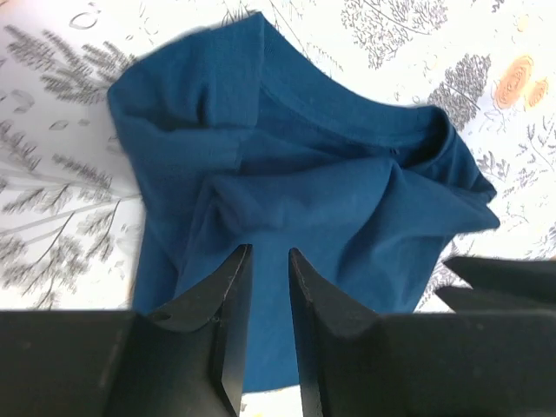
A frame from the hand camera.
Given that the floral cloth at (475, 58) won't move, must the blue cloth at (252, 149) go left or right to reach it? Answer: right
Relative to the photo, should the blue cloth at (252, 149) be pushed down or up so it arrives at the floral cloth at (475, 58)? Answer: up
